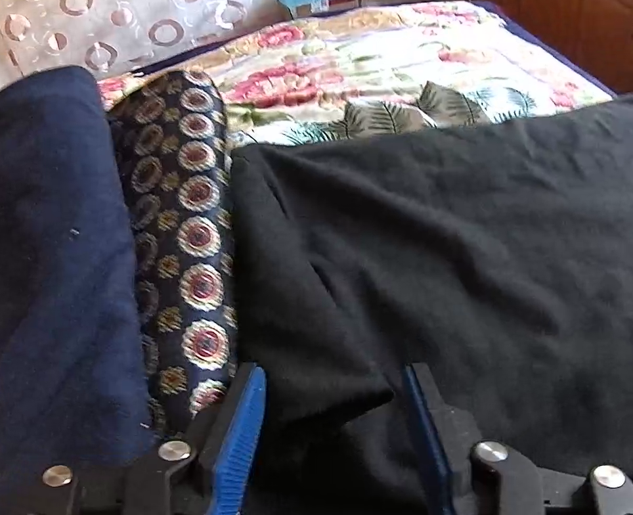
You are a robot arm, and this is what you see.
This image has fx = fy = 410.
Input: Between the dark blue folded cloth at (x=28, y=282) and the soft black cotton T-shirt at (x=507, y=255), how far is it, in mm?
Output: approx 192mm
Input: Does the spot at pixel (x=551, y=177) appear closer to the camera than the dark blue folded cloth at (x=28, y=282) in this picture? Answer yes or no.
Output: no
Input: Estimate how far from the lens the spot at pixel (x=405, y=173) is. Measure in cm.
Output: 21.2cm from the camera.
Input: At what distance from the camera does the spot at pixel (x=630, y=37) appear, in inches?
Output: It's about 37.0in away.
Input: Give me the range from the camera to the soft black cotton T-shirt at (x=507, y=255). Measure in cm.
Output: It's 17.5cm away.
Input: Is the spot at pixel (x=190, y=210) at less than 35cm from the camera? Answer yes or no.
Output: yes
